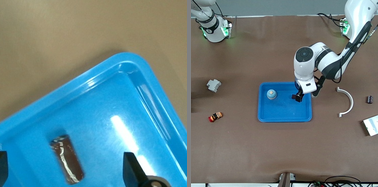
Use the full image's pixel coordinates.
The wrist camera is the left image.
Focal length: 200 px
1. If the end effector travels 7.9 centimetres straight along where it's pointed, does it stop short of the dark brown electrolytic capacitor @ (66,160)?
Yes
